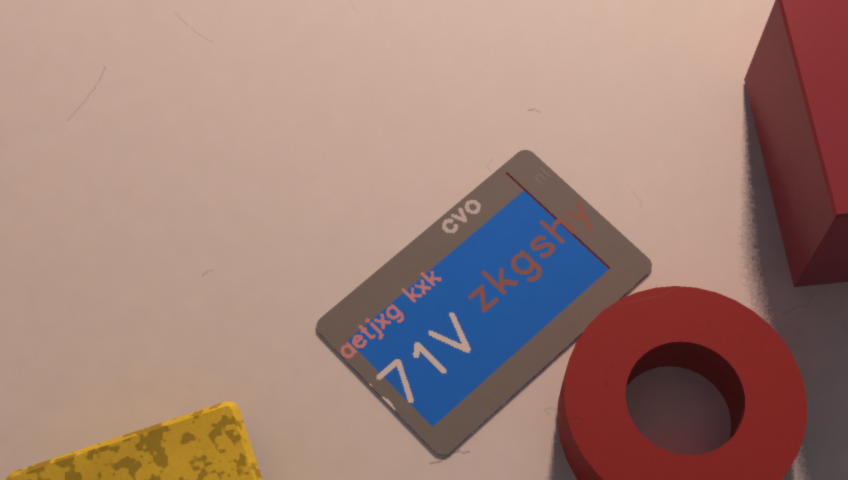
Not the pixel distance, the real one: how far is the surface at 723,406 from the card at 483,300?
7.4 cm
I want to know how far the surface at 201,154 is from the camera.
45.5 cm
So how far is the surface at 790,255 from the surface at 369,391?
12.8 cm
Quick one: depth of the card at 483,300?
43.5 cm
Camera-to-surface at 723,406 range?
42.3 cm
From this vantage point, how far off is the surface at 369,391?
42.3 cm
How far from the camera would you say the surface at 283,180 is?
45.2 cm
